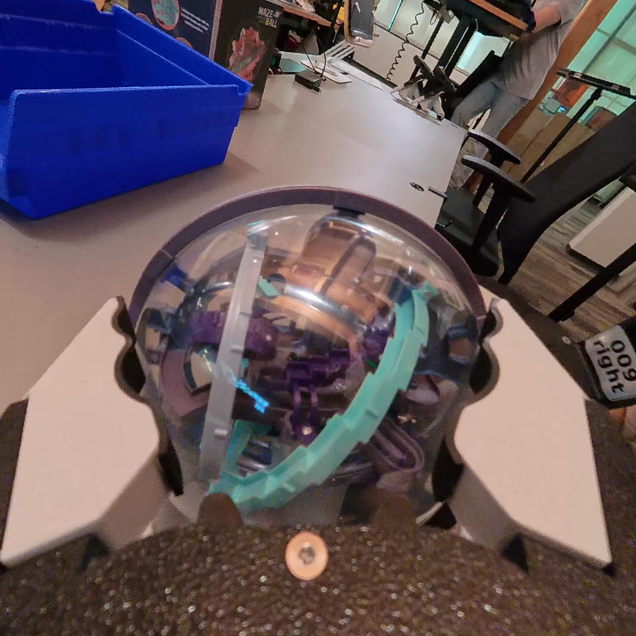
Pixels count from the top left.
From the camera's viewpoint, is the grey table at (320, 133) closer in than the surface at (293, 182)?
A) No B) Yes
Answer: A
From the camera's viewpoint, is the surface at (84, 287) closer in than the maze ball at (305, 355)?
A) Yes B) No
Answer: B
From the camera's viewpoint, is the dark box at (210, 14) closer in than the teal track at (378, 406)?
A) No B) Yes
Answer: A
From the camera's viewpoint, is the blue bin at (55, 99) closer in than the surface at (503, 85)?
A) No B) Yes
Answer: B
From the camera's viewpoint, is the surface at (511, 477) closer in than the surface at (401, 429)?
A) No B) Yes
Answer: B
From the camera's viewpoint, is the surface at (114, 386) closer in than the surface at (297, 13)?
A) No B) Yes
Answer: B
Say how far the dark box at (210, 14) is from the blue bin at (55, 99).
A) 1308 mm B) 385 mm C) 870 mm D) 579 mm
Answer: B
